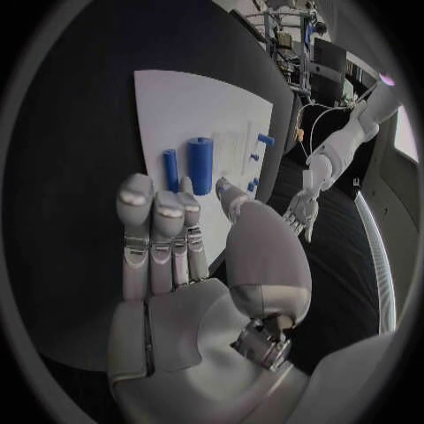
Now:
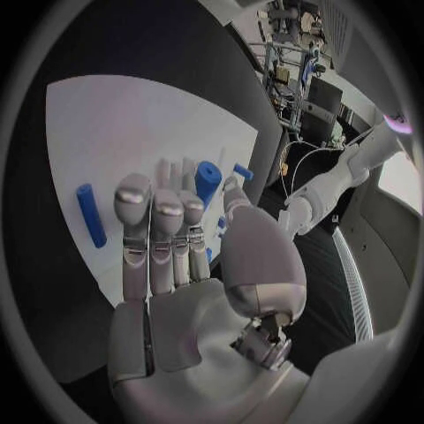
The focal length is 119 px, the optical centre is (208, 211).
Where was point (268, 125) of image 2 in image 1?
[280, 95]
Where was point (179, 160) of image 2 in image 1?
[221, 135]
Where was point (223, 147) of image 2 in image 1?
[248, 120]
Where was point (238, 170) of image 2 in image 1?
[261, 139]
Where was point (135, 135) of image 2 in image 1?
[193, 119]
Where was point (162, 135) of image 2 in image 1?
[210, 117]
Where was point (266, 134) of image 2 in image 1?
[280, 104]
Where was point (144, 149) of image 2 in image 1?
[199, 129]
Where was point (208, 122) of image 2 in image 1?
[237, 103]
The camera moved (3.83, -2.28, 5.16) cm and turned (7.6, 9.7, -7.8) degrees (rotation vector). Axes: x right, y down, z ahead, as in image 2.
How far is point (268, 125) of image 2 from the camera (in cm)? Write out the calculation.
Match in image 1: (280, 95)
Lens distortion: too large to triangulate
Depth ≈ 33.5 cm
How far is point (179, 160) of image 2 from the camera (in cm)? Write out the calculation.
Match in image 1: (221, 135)
Lens distortion: too large to triangulate
Depth ≈ 14.4 cm
